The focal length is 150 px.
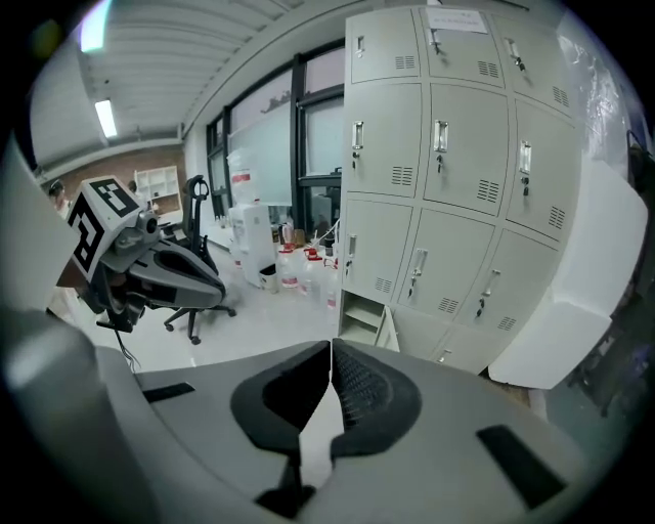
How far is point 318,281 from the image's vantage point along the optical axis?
1198 mm

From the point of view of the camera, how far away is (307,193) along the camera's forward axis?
1.727m

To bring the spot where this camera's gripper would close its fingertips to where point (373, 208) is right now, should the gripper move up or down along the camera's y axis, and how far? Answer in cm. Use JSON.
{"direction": "up", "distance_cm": 27.0}

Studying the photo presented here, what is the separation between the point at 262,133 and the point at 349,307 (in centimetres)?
235.3

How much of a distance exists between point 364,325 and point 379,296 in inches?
20.81

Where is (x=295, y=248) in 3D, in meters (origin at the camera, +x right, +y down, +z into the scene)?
(-0.331, -0.146, 1.483)

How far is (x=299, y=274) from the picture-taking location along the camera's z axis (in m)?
1.285

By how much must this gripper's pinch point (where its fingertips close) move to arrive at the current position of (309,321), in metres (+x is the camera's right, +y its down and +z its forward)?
(-0.155, 0.435, 1.126)

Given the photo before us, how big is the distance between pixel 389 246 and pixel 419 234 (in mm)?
124

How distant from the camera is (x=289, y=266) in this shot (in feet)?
4.339

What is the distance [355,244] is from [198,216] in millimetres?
1082

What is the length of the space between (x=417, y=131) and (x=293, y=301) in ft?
4.888

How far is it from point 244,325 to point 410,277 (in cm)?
128.6

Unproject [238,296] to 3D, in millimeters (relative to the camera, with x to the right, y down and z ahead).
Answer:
(-959, 352, 1494)

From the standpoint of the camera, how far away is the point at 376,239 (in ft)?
2.044

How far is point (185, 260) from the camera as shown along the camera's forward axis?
15.9 centimetres

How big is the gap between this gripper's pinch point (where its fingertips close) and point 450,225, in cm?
57.8

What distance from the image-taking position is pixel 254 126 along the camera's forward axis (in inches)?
64.58

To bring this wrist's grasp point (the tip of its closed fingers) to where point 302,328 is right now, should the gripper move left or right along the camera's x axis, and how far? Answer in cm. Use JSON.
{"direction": "left", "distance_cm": 20.7}

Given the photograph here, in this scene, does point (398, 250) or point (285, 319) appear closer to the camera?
point (398, 250)

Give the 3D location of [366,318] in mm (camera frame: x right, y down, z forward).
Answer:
(237, 350, 926)

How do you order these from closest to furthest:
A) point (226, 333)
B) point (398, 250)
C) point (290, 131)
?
point (398, 250) → point (226, 333) → point (290, 131)

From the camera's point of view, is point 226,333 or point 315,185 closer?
point 226,333

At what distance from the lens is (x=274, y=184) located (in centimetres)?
182.5

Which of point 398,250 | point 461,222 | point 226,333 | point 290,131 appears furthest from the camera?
point 290,131

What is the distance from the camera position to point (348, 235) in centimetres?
68.7

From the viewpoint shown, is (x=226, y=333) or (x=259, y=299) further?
(x=259, y=299)
